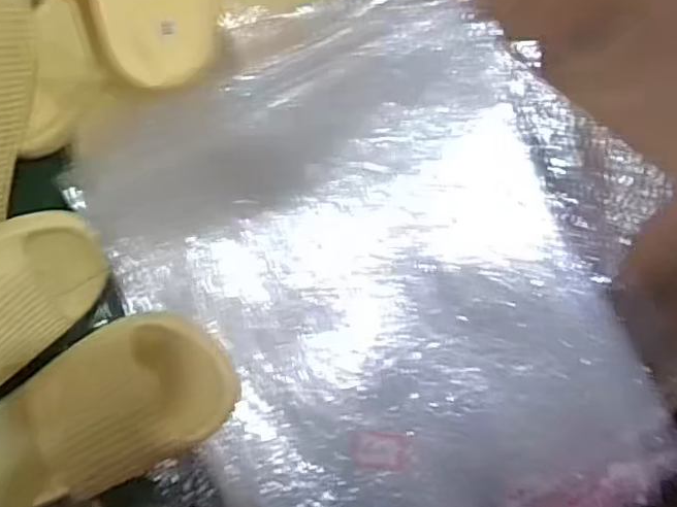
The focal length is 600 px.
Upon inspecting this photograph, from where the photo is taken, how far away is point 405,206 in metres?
0.459

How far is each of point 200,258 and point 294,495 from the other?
0.182 m

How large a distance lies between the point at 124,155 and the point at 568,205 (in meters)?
0.342

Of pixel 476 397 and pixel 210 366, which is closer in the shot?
pixel 210 366

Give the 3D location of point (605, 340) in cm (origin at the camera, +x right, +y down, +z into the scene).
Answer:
(19.8, 6.3, 46.1)

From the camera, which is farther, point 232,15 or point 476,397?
point 476,397

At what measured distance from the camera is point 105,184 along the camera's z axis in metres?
0.425

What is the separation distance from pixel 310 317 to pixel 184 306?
93 mm

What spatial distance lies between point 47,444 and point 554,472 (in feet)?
1.186

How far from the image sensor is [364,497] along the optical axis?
0.447 metres

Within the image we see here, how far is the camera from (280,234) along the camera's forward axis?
0.448 m

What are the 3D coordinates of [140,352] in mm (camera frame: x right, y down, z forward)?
(-134, 66, 407)

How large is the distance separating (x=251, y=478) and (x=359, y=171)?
0.771ft

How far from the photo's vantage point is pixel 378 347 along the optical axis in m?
0.456

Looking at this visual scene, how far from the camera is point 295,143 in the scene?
0.441 metres

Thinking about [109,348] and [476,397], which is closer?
[109,348]

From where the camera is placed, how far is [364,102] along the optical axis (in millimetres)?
442

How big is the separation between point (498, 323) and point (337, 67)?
0.228m

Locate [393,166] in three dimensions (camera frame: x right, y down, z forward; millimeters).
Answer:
(42, -67, 454)

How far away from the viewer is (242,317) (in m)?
0.445

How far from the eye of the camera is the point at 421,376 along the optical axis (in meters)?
0.464
